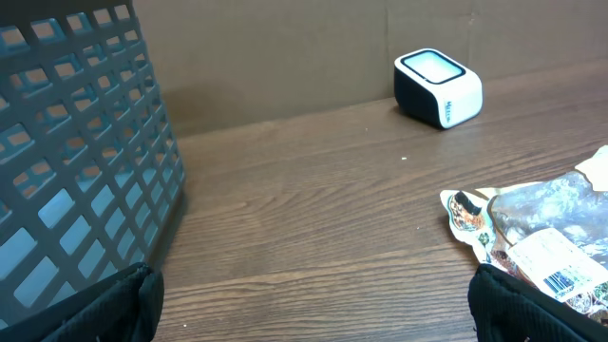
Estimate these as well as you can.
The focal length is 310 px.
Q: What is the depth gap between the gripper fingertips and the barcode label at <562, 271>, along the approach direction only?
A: 0.093 meters.
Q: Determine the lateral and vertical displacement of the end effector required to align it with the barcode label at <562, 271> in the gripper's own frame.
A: 0.183 meters right, 0.086 meters down.
